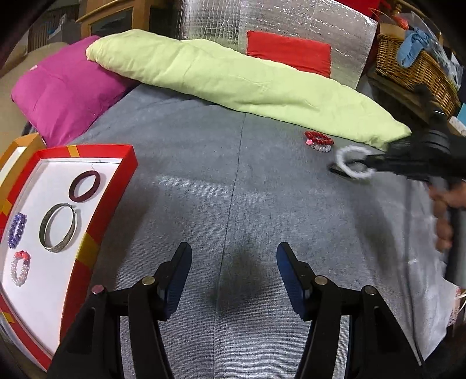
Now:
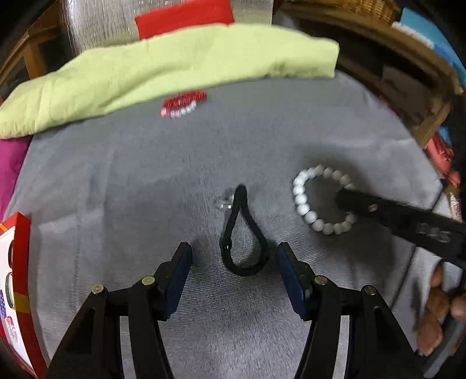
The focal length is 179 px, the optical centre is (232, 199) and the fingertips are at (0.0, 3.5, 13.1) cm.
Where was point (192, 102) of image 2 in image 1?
[328, 145]
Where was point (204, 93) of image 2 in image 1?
[332, 141]
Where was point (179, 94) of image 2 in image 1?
[314, 132]
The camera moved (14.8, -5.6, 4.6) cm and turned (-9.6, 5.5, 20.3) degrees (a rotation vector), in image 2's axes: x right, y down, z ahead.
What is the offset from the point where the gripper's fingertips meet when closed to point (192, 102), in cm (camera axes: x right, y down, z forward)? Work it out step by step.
Same point in image 1: (328, 145)
Lens distortion: too large to triangulate
Depth by eye ~ 21.9 cm
Right of the camera ~ -5.5 cm
Down from the camera ~ -13.6 cm
From the fingertips = (right, down, depth) - fingertips = (-5.5, -13.6, 21.9) - (0.0, 3.5, 13.1) = (-5.5, -17.1, 8.8) cm
Between the fingers? no
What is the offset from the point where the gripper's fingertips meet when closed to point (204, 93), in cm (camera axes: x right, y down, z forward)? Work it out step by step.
Same point in image 1: (332, 141)
Lens distortion: too large to triangulate
Depth by eye ~ 23.4 cm
Right of the camera ~ -4.2 cm
Down from the camera ~ -16.0 cm
From the fingertips = (right, down, depth) - fingertips = (-4.2, -16.0, 23.4) - (0.0, 3.5, 13.1) = (-4.2, -19.5, 10.3) cm
Between the fingers? no
